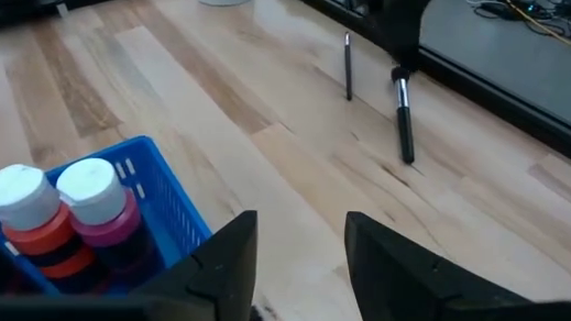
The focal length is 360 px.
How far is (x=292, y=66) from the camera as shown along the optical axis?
1.391 feet

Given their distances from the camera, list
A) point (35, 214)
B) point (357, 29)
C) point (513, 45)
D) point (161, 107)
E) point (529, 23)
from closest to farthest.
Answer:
point (35, 214) → point (161, 107) → point (357, 29) → point (513, 45) → point (529, 23)

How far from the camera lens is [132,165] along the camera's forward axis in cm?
25.6

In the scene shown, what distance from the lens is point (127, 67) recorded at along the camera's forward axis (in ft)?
1.356

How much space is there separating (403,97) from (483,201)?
13.0cm

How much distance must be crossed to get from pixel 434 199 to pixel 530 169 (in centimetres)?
10.1

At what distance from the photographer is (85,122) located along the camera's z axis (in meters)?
0.344

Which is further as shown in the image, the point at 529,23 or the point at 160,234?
the point at 529,23

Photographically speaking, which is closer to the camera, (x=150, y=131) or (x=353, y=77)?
(x=150, y=131)

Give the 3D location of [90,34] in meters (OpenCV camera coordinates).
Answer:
(-0.259, -0.168, 0.463)

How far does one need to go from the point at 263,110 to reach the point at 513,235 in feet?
0.791

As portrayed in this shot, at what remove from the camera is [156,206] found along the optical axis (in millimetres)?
272

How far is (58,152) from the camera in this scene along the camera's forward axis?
0.316 m

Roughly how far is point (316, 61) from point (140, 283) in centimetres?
31.9

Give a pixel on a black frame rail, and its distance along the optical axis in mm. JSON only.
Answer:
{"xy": [489, 86], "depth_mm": 379}

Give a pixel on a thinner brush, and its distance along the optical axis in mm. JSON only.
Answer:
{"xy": [348, 64], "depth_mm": 426}

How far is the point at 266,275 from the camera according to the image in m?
0.245

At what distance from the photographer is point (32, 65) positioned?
0.411 m

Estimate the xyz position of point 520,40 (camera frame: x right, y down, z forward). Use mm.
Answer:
(1447, -741, 2261)
